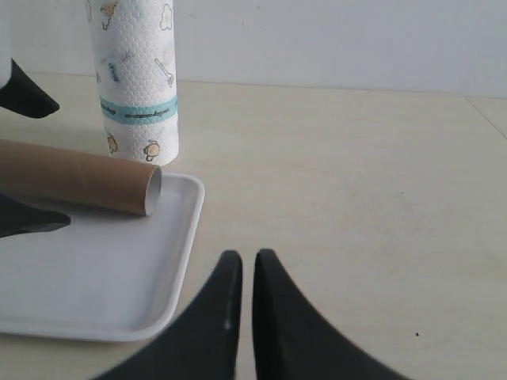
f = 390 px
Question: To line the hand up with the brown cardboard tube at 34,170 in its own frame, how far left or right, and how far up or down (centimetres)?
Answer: 19.8 centimetres left and 5.2 centimetres down

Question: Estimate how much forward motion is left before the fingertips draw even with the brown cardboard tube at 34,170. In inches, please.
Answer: Roughly 9.5 inches

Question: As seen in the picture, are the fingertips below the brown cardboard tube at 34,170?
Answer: Yes

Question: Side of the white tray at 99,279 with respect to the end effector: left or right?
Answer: Left

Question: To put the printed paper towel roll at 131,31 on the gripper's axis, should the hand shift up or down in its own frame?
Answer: Up

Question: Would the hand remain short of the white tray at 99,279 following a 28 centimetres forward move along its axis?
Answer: No

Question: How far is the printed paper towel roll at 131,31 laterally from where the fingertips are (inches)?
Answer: 4.3 inches left

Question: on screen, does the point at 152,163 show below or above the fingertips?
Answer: Above

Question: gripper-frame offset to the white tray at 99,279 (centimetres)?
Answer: 12.2 centimetres left, 12.1 centimetres down and 17.0 centimetres forward

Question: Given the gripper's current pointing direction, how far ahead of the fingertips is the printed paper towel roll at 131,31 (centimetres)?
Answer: Roughly 28.6 centimetres

